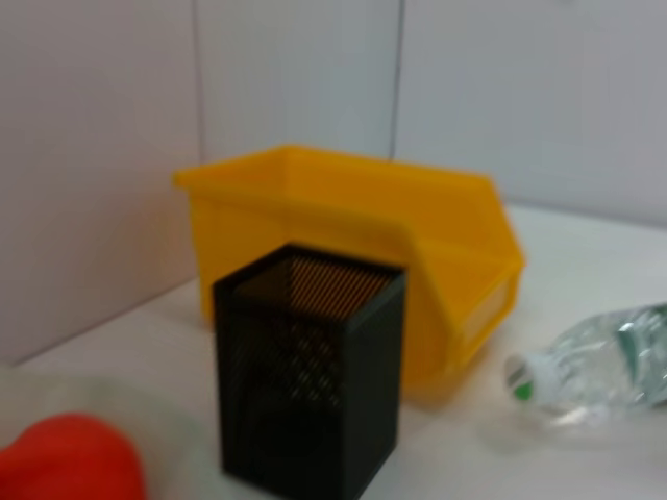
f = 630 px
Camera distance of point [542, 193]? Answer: 82.4 cm.
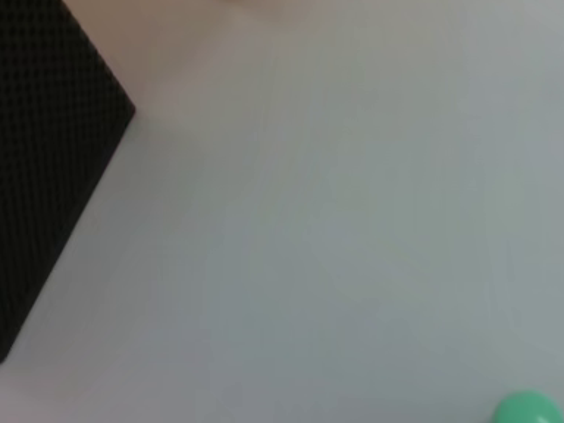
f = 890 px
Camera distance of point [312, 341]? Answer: 21.2 cm.
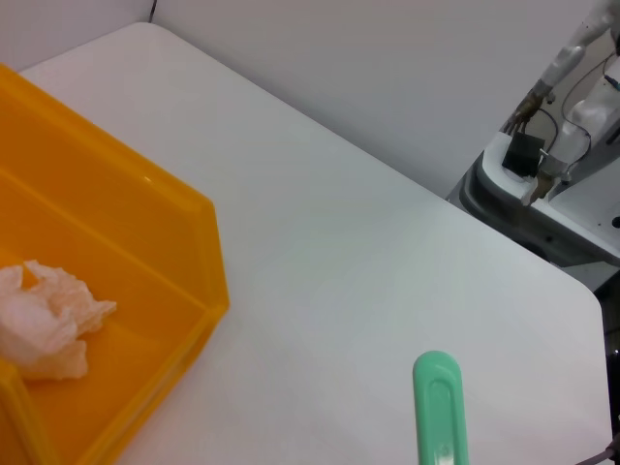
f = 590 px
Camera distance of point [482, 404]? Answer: 47.0 cm.
